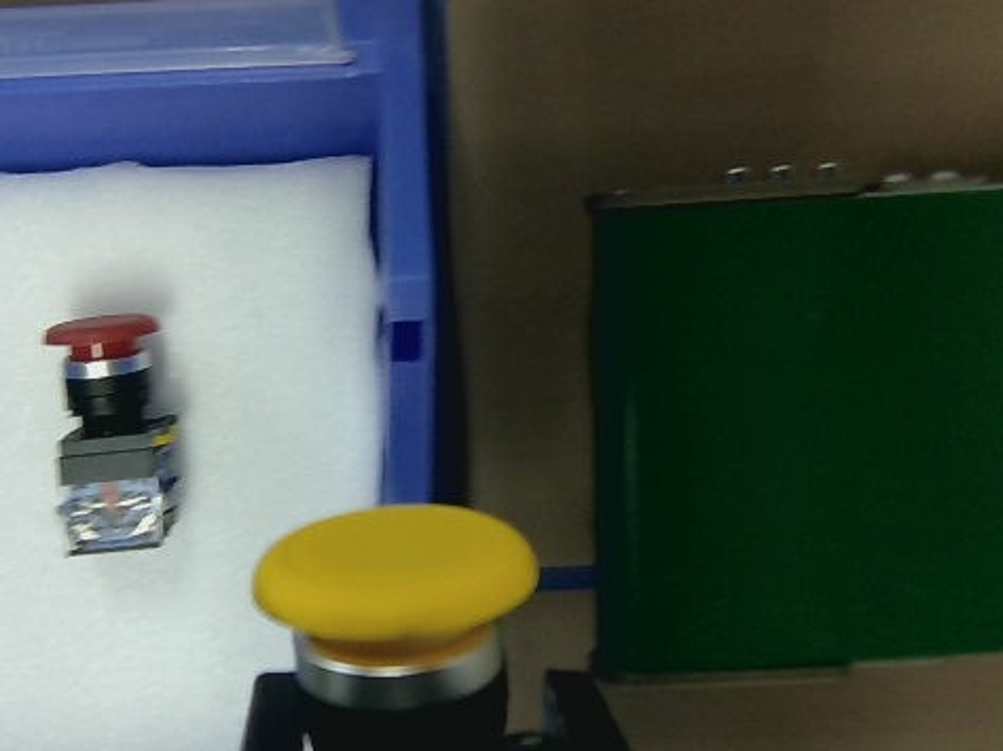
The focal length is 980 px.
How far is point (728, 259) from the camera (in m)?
0.31
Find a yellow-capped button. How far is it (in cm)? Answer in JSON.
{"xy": [386, 574], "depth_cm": 14.3}
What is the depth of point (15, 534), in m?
0.36
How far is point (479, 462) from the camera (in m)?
0.39
